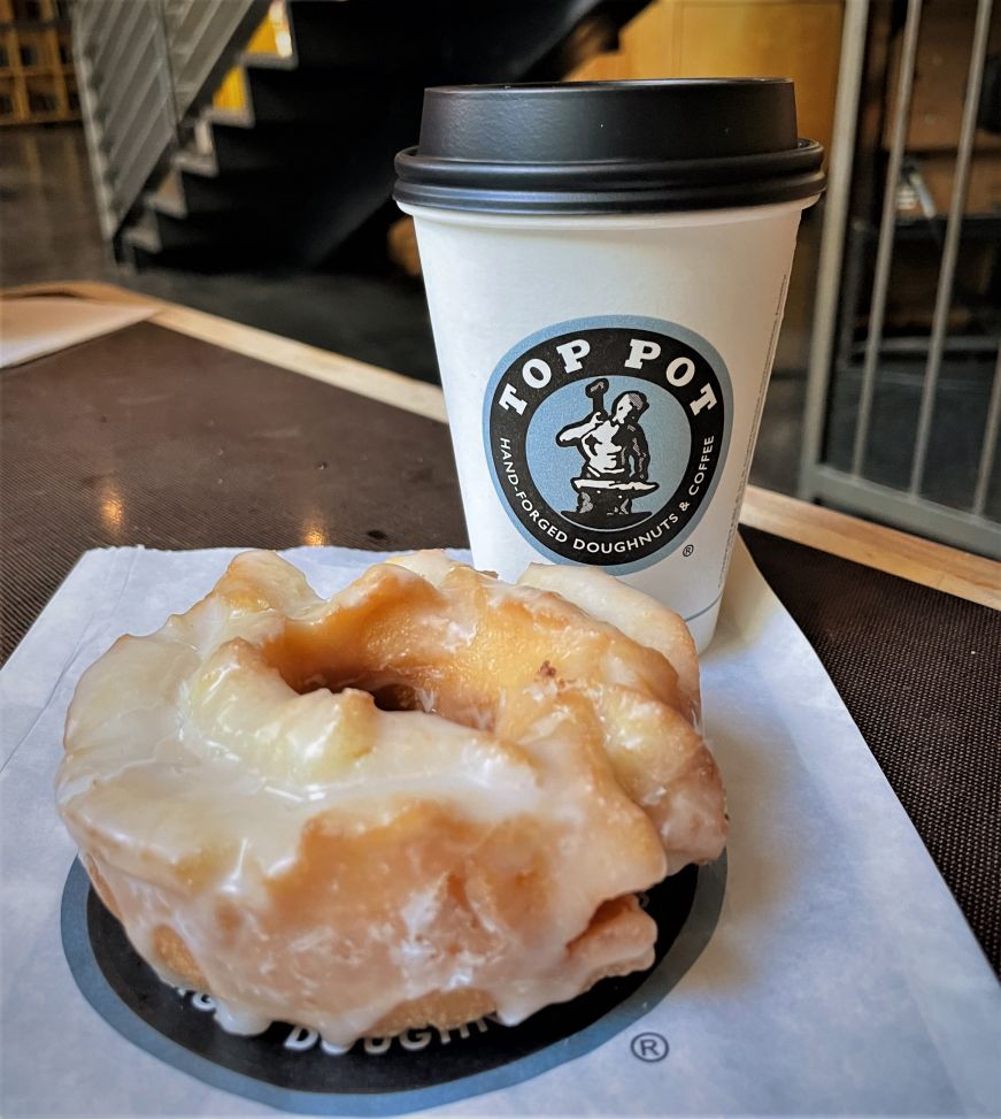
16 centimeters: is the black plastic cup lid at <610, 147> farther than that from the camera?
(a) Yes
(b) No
(a) Yes
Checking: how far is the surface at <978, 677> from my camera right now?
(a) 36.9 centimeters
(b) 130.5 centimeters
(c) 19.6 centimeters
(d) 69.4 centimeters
(a) 36.9 centimeters
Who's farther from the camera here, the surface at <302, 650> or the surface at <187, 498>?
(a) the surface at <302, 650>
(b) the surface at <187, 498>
(b) the surface at <187, 498>
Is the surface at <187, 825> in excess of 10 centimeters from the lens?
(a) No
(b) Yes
(b) Yes
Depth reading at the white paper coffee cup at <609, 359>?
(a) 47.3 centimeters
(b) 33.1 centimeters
(b) 33.1 centimeters
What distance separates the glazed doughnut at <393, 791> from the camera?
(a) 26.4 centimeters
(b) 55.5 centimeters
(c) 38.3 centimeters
(a) 26.4 centimeters
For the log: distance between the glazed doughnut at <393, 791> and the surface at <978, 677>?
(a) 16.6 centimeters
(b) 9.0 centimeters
(a) 16.6 centimeters
